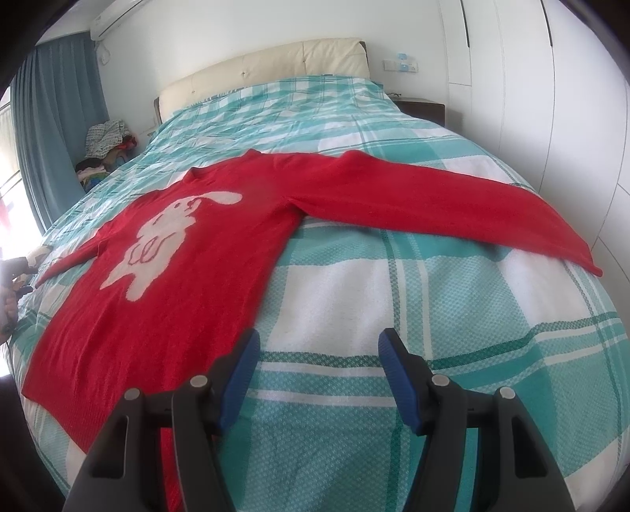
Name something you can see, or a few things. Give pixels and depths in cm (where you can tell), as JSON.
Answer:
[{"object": "wardrobe", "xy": [571, 99]}, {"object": "red sweater", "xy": [189, 268], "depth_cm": 20.4}]

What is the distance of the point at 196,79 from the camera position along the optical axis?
4.012ft

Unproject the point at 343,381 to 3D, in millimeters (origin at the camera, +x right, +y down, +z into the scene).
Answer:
(13, 58, 118)

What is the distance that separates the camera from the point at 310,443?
9.7 centimetres

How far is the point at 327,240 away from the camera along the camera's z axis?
0.211 m

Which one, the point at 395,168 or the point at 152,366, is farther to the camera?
the point at 395,168

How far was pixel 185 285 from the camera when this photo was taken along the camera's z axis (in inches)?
7.28

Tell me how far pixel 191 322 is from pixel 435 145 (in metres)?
0.375

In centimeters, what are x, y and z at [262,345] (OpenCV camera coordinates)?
(-3.3, 4.5, 13.8)

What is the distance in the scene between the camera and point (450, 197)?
20.4 centimetres

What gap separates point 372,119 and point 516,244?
1.687 feet

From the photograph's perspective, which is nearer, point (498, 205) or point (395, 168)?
point (498, 205)

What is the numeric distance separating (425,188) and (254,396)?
0.237 metres

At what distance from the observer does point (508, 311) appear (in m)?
0.123

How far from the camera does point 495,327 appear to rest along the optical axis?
121 mm

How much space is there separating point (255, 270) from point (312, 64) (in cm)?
168.1

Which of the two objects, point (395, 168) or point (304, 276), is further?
point (395, 168)

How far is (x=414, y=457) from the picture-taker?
0.291 ft
